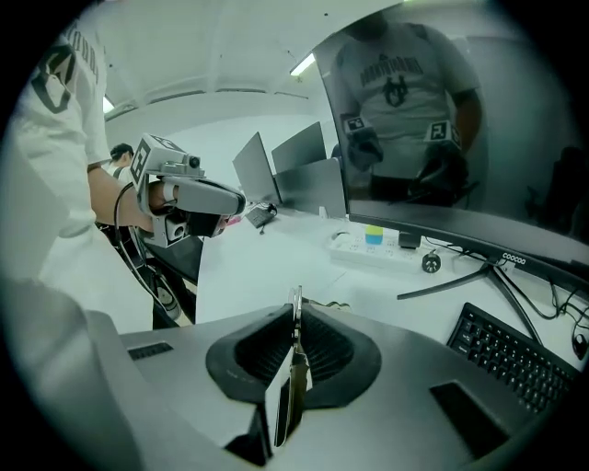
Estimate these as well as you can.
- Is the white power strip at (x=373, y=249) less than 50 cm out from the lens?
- Yes.
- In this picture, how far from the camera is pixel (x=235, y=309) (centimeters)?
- That's 27.9 cm.
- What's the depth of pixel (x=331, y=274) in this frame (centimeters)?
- About 31.4 cm.
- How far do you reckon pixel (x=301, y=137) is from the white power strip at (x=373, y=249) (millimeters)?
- About 772 mm apart.
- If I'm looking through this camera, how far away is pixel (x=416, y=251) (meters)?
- Roughly 0.253 m from the viewpoint.
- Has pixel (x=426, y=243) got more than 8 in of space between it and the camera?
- Yes.
